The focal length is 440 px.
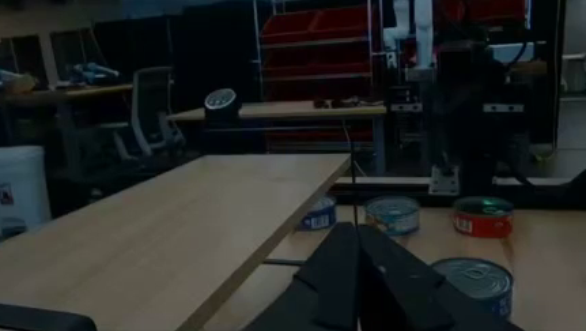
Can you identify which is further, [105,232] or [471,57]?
[471,57]

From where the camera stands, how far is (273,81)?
3791mm

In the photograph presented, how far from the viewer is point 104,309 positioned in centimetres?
23.2

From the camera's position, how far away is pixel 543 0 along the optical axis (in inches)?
138.16

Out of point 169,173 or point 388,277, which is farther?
point 169,173

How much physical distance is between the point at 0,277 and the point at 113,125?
3.068 metres

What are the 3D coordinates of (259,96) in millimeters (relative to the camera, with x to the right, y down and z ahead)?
(-301, -629, 4034)

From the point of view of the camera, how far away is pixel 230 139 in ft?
5.165

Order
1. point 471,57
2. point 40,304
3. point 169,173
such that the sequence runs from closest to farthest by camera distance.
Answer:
point 40,304
point 169,173
point 471,57

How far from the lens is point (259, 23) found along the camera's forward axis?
13.088 feet

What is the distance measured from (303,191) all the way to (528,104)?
1.058 ft

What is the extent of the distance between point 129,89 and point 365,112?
1.747 m

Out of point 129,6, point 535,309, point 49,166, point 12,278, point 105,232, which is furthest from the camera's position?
point 129,6

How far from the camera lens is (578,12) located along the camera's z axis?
3584mm

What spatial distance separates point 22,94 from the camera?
3151 millimetres

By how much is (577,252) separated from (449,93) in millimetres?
256

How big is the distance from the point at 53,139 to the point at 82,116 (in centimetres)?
24.1

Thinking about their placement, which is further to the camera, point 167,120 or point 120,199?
point 167,120

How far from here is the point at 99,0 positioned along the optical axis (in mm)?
4419

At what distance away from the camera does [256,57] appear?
403.1 centimetres

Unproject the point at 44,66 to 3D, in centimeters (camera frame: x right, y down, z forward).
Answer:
(-245.0, -98.1, 449.7)

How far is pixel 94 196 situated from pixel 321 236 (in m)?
1.939

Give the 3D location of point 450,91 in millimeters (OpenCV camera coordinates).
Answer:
(211, -98, 576)
